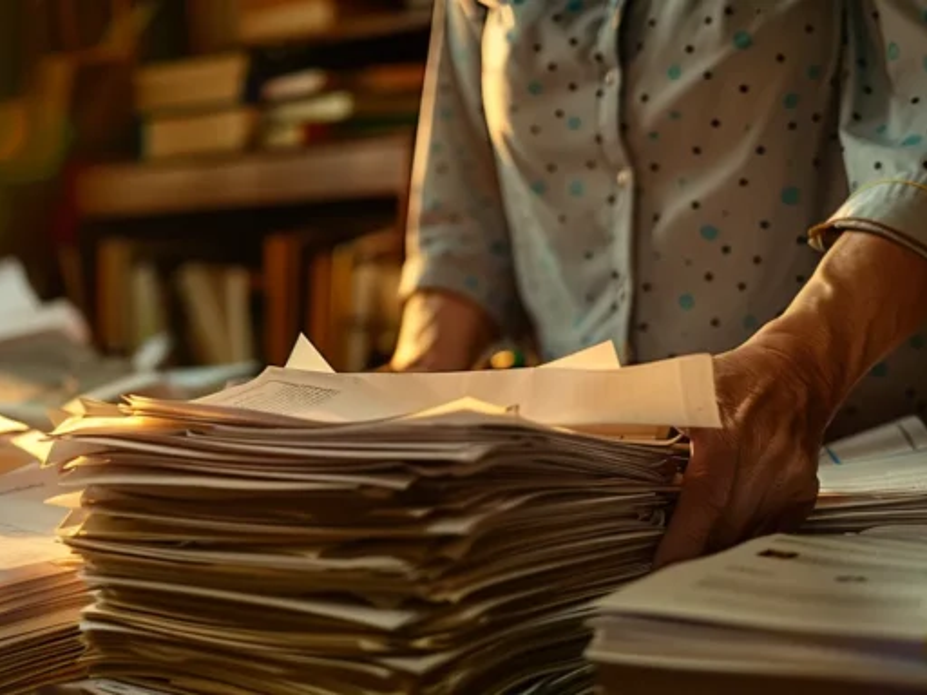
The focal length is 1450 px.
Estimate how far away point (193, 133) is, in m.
3.010
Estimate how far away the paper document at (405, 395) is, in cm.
65.6
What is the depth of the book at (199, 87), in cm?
302.5
